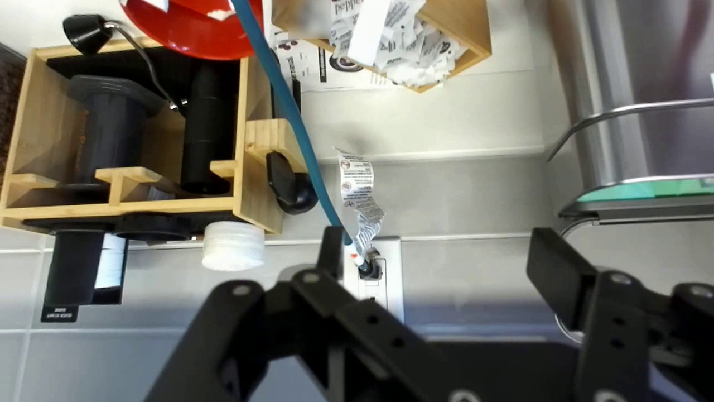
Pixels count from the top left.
Q1. Is pixel (x=579, y=60) or the wooden organizer near (x=245, y=190) the nearer one? Use a full sentence.
A1. Weighing pixel (x=579, y=60) against the wooden organizer near (x=245, y=190) for camera distance, the nearer is pixel (x=579, y=60).

Q2. Need to know if the packet box near (x=418, y=78) is further from the camera than the outlet near (x=393, y=279). Reply YES or NO.
A2. NO

Q3. For this image, determine the depth of pixel (x=115, y=212). Use a full sentence.
A3. Seen from the camera, pixel (x=115, y=212) lies at a depth of 15.7 inches.

Q4. Calculate the distance from the outlet near (x=393, y=279) to the wooden organizer near (x=245, y=190). Use a full sentence.
A4. Measured point to point, the outlet near (x=393, y=279) and the wooden organizer near (x=245, y=190) are 7.8 inches apart.

Q5. Compute the depth of pixel (x=260, y=230) in camera coordinates. Use a full sentence.
A5. The distance from the camera to pixel (x=260, y=230) is 17.6 inches.

Q6. In this picture, how far from the camera is pixel (x=386, y=67)? Use a full sentence.
A6. From the viewpoint of this photo, pixel (x=386, y=67) is 14.4 inches away.

